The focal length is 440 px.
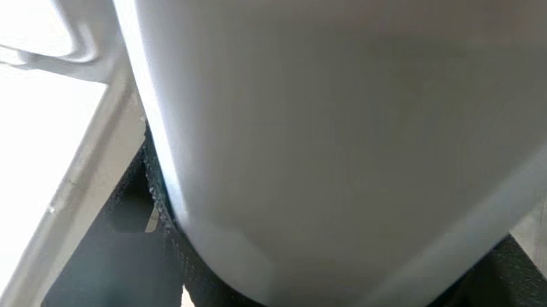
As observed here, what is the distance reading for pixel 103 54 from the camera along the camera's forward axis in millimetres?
252

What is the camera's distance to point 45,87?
0.266 m

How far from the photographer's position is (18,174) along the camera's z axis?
25.3 cm

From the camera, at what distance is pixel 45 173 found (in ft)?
0.837

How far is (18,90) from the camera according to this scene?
26.3cm

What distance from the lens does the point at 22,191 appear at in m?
0.252

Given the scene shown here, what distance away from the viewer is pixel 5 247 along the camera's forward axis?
0.243 m

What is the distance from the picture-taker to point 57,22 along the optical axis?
0.675 feet

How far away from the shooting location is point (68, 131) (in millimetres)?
263

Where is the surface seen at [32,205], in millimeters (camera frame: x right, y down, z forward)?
(-141, 31, 250)

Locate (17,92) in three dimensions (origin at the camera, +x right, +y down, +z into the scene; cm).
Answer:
(-15.9, -3.8, 26.3)
